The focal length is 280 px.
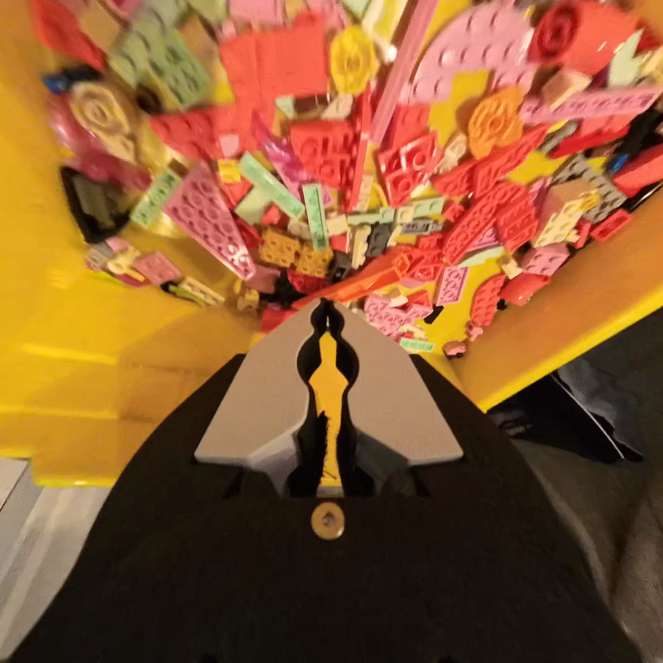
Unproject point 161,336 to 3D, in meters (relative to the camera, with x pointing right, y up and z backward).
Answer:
(-0.091, -0.002, -0.148)

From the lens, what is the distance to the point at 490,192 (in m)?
0.131

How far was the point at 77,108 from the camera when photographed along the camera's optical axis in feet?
0.307

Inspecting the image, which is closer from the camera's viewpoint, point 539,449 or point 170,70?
point 170,70

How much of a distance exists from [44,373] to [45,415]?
0.019 m

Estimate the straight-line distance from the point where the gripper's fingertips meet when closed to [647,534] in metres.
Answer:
0.289

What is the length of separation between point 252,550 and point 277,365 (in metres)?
0.052

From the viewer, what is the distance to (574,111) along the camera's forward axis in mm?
112

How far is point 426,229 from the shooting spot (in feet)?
0.484

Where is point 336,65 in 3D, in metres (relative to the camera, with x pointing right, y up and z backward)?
(0.002, 0.088, -0.092)

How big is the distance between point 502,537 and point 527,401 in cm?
65.9

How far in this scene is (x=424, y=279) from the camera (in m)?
0.170

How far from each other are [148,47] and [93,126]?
0.109 feet

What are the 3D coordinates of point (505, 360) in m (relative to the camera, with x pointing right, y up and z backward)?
(0.127, -0.021, -0.202)

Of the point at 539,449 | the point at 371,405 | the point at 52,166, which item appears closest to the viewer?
the point at 371,405

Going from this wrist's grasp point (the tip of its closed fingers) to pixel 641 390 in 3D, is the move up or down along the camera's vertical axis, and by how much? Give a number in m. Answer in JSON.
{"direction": "down", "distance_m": 0.081}

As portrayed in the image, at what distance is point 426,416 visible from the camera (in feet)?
0.244

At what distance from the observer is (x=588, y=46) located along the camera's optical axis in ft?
0.301

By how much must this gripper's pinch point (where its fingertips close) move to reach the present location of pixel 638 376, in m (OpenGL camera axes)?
(0.341, -0.066, -0.157)

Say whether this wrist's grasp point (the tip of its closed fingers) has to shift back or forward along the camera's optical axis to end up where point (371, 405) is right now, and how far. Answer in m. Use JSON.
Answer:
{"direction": "back", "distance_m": 0.075}

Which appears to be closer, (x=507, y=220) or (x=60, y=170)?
(x=60, y=170)

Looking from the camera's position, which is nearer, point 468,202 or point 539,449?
point 468,202

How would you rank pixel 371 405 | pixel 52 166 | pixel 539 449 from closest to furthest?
pixel 371 405 < pixel 52 166 < pixel 539 449

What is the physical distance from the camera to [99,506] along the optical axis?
71.05 inches

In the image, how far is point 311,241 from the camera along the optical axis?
144 millimetres

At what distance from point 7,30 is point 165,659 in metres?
0.151

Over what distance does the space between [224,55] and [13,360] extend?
0.141 meters
